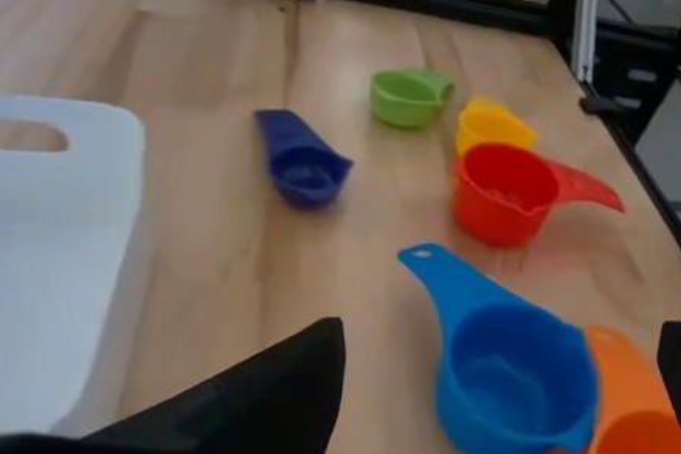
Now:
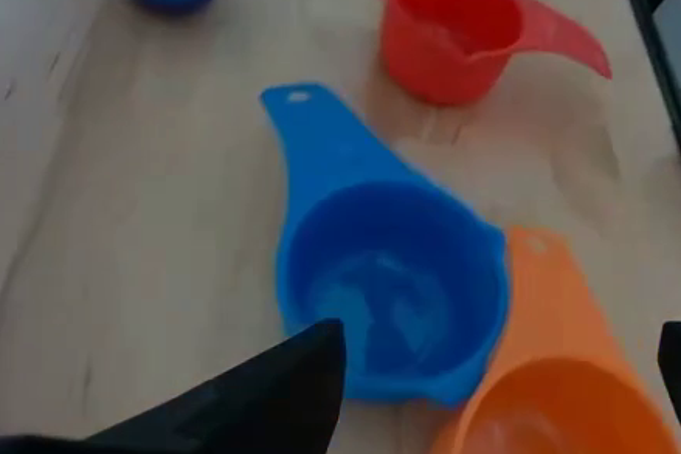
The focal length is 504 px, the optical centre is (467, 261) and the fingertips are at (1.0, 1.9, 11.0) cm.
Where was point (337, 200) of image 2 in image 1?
[469, 321]
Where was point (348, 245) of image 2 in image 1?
[475, 353]
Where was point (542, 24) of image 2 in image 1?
[571, 181]
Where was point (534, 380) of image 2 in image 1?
[628, 429]
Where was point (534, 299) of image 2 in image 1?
[615, 374]
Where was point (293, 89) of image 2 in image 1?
[418, 249]
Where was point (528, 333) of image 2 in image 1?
[616, 397]
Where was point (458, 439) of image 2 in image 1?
out of view
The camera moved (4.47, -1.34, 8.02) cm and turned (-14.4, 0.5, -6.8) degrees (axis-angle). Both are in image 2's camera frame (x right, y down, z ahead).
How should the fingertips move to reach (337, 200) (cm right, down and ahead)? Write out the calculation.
Match in image 1: (469, 321)
Lens distortion: small
With the camera's turn undone = (469, 321) rotated by (14.4, -0.5, 6.8) degrees = (465, 194)
Shift in x = 465 - 337 = 128 px
Pixels from centre = 465 - 467 = -2 px
Depth = (focal length * move right - pixels from centre * move ahead) / shift = (504 * 4.47 - (-2) * 8.02) / 128 = (2252.88 - (-16.04)) / 128 = 2268.92 / 128 = 17.7 cm
Right of the camera = (x - centre x) * depth / focal length = (337 - 467) * 17.7 / 504 = -4.6 cm
Down from the camera = (y - centre y) * depth / focal length = (200 - 261) * 17.7 / 504 = -2.1 cm
Offset = (right, down, depth) - fingertips = (-4.6, -2.1, 17.7) - (1.0, 1.9, 11.0) = (-5.6, -4.0, 6.7) cm
Would closing now pinch that exact spot? no
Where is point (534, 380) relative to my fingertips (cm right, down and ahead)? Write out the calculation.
Match in image 1: (628, 429)
Lens distortion: small
With the camera's turn undone = (628, 429) rotated by (14.4, -0.5, 6.8) degrees = (602, 313)
Shift in x = 602 - 534 = 68 px
Pixels from centre = 602 - 467 = 135 px
Depth = (focal length * move right - pixels from centre * move ahead) / shift = (504 * 4.47 - 135 * 8.02) / 68 = (2252.88 - 1082.7) / 68 = 1170.18 / 68 = 17.2 cm
Right of the camera = (x - centre x) * depth / focal length = (534 - 467) * 17.2 / 504 = 2.3 cm
Down from the camera = (y - centre y) * depth / focal length = (380 - 261) * 17.2 / 504 = 4.1 cm
Offset = (right, down, depth) - fingertips = (2.3, 4.1, 17.2) - (1.0, 1.9, 11.0) = (1.3, 2.2, 6.2) cm
Would closing now pinch that exact spot? no
